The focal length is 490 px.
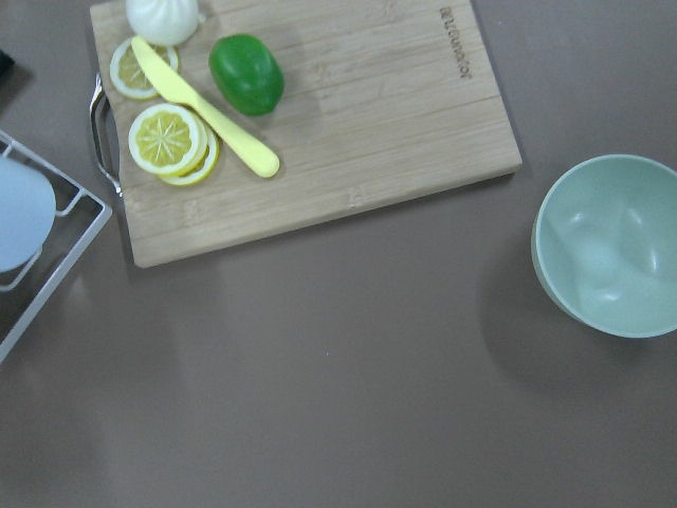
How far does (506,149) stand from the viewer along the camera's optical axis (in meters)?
0.412

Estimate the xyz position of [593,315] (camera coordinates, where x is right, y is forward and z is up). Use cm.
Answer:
(20.3, 39.1, -4.7)

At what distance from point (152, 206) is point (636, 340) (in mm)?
407

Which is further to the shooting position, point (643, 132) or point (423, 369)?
point (643, 132)

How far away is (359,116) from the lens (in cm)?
41.8

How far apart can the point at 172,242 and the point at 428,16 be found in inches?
11.66

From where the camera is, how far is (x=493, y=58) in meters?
0.443

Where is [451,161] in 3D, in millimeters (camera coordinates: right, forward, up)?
(93, 410, 80)

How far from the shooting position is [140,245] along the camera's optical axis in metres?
0.397

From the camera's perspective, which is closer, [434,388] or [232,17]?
[434,388]

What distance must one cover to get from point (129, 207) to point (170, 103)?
9.6 cm

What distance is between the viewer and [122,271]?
0.410 meters

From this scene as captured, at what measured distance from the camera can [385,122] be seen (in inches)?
16.41

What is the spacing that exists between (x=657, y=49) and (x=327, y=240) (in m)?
0.347

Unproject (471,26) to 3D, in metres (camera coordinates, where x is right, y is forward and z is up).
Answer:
(0.116, 0.433, 0.202)

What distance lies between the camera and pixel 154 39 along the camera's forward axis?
413mm

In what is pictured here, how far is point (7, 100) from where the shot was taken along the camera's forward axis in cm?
43.8

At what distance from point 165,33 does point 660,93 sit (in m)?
0.433

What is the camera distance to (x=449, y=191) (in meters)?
0.421

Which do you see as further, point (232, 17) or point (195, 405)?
point (232, 17)

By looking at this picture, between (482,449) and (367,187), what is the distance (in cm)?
22.6
